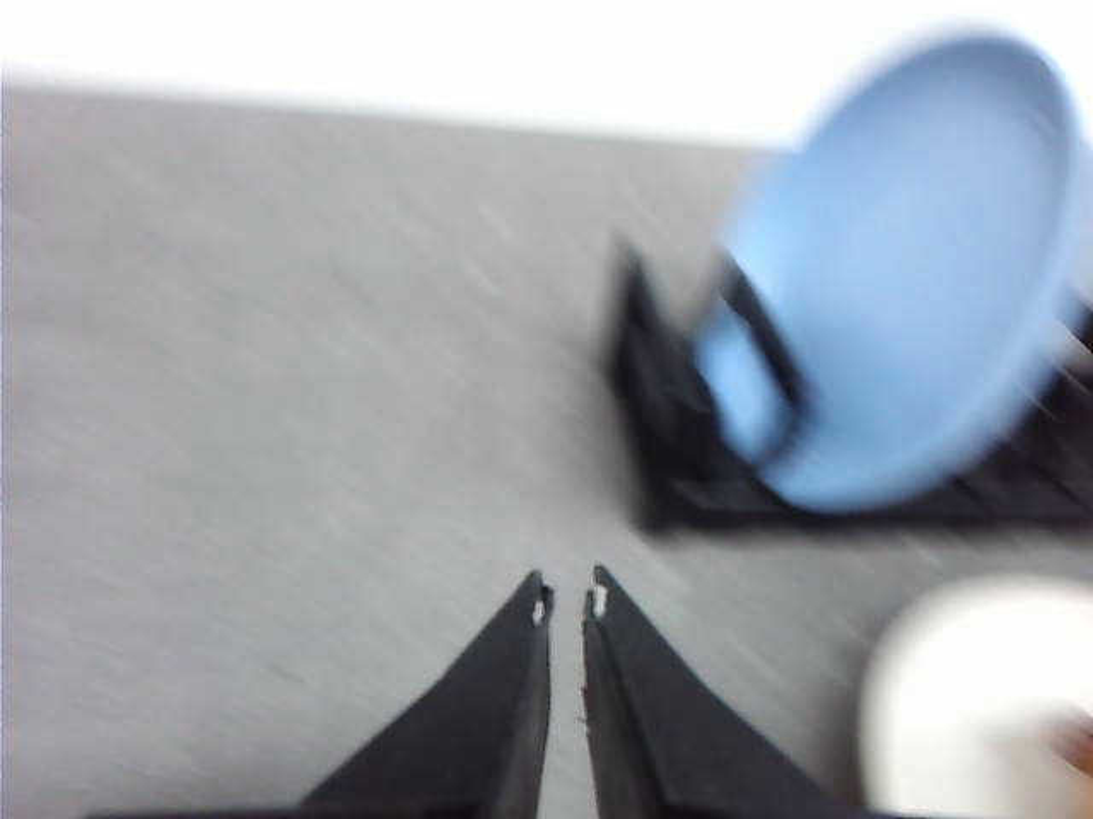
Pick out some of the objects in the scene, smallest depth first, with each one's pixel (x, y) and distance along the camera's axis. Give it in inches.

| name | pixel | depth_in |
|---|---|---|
| white plate | [965, 697] | 11.3 |
| blue plate | [916, 263] | 13.3 |
| black dish rack | [1042, 473] | 14.1 |

